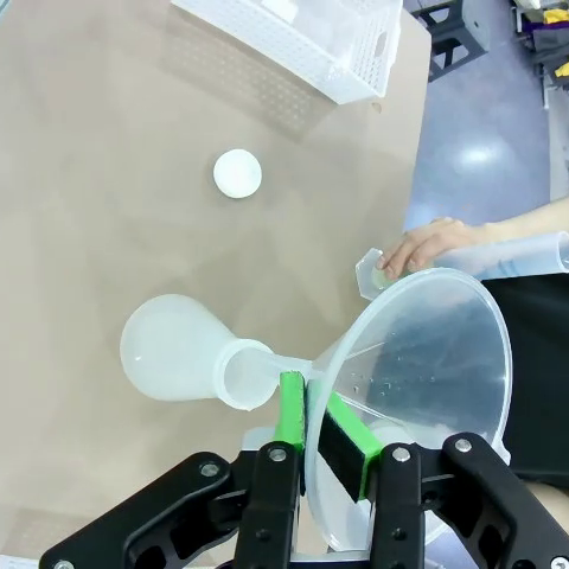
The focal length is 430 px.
> Before I pick it up, is the white round cap wider than 1 inch?
yes
> the depth at the white round cap?
17.9 inches
